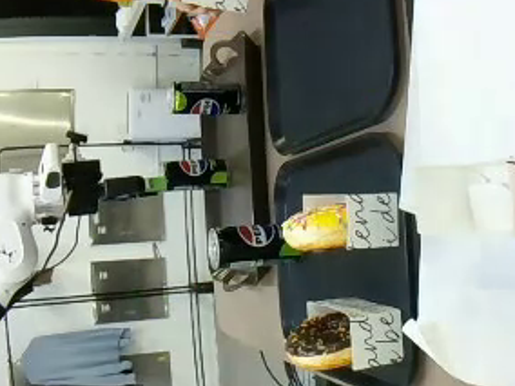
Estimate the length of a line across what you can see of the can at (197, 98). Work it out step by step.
Real size ~ 11.5 cm
Edge pixels: (171, 98), (243, 98)
Size in the image = 243 - 171 = 72 px
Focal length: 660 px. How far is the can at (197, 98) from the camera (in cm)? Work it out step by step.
Depth = focal length * real size / size in the image = 660 * 11.5 / 72 = 105.4 cm
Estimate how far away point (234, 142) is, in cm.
108.0
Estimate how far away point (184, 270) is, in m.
4.800
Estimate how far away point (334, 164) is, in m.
0.742
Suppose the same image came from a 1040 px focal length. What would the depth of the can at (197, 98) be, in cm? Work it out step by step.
Depth = focal length * real size / size in the image = 1040 * 11.5 / 72 = 166.1 cm
